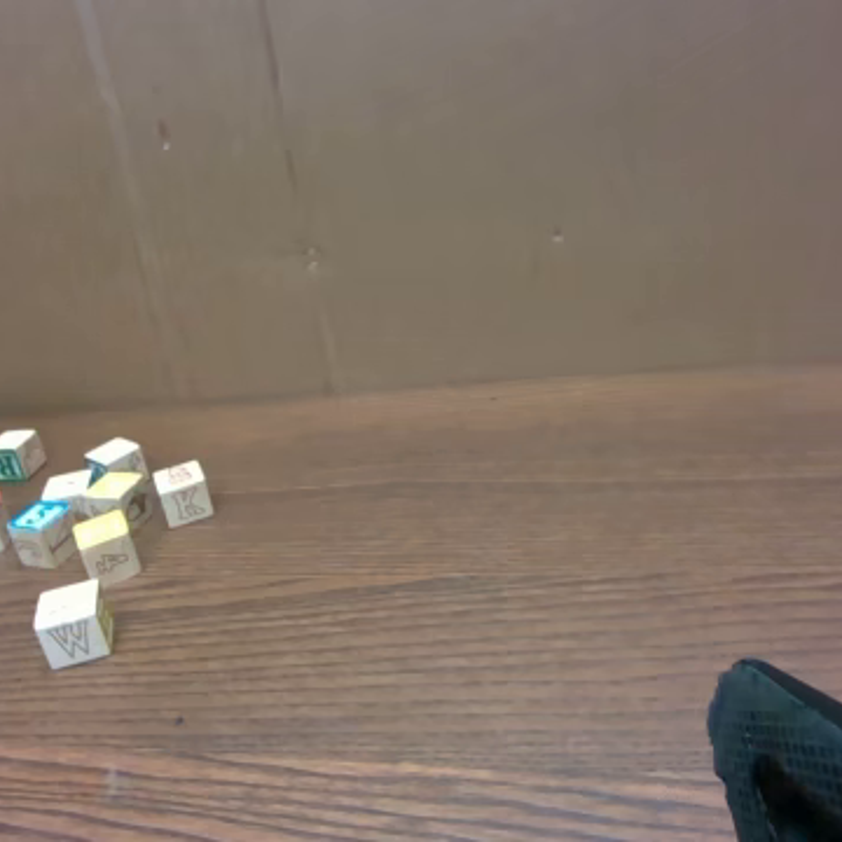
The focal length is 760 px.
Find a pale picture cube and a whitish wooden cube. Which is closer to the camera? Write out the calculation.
Pale picture cube: at (178, 480), depth ≈ 49.4 cm
Whitish wooden cube: at (73, 618), depth ≈ 37.9 cm
Compare the depths: 37.9 < 49.4
Closer to the camera: whitish wooden cube
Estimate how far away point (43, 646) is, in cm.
38.2
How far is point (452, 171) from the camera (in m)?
0.565
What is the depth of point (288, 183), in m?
0.592
